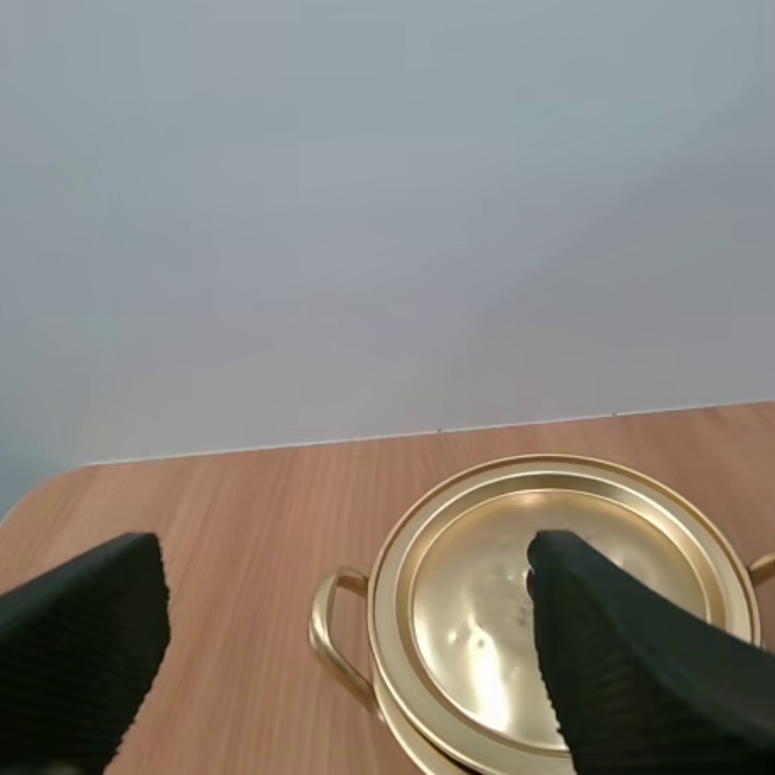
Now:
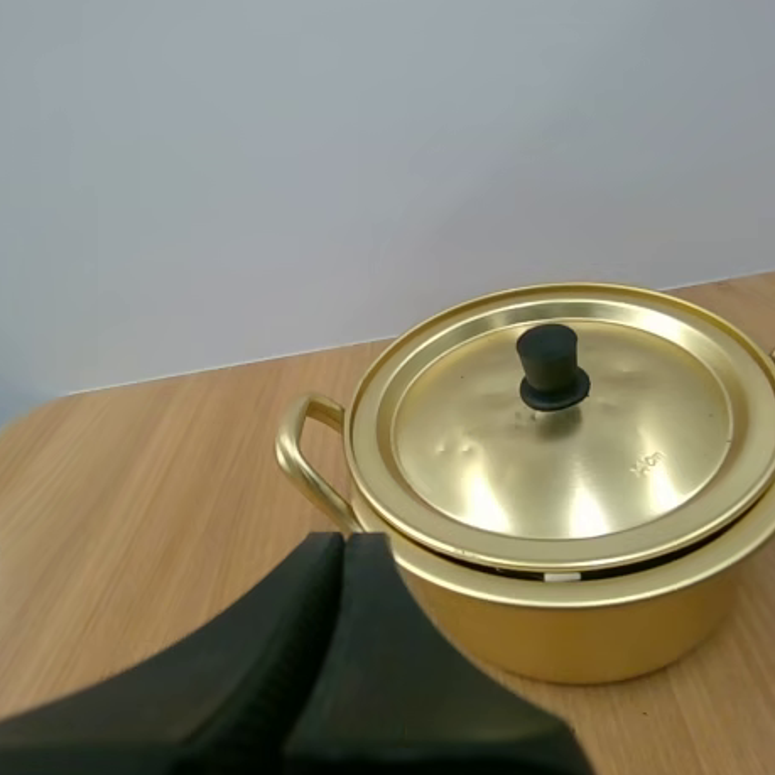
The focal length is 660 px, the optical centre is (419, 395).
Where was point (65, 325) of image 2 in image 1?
[88, 405]
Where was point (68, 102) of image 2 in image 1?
[111, 216]
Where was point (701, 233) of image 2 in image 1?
[695, 367]
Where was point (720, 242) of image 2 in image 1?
[712, 375]
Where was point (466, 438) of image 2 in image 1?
[478, 628]
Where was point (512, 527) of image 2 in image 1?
[516, 735]
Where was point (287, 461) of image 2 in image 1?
[317, 643]
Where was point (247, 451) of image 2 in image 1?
[261, 557]
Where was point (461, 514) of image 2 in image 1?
[472, 712]
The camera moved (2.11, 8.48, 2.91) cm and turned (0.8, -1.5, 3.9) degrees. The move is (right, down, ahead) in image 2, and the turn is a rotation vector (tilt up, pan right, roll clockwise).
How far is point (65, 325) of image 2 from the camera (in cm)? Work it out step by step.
Match in image 1: (88, 405)
Lens distortion: small
Without the rotation = (88, 405) rotated by (-0.8, 1.5, -3.9) degrees = (111, 436)
Disparity in y = 436 - 325 = 111 px
Pixels from centre = 436 - 395 = 41 px
Depth = (focal length · move down - pixels from centre · move ahead) / disparity = (660 · 8.48 - 41 · 2.91) / 111 = (5596.8 - 119.31) / 111 = 5477.49 / 111 = 49.3 cm
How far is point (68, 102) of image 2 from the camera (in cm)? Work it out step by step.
Match in image 1: (111, 216)
Lens distortion: small
Without the rotation = (111, 216) rotated by (-0.8, 1.5, -3.9) degrees = (122, 248)
Disparity in y = 248 - 102 = 146 px
Pixels from centre = 248 - 395 = -147 px
Depth = (focal length · move down - pixels from centre · move ahead) / disparity = (660 · 8.48 - (-147) · 2.91) / 146 = (5596.8 - (-427.77)) / 146 = 6024.57 / 146 = 41.3 cm
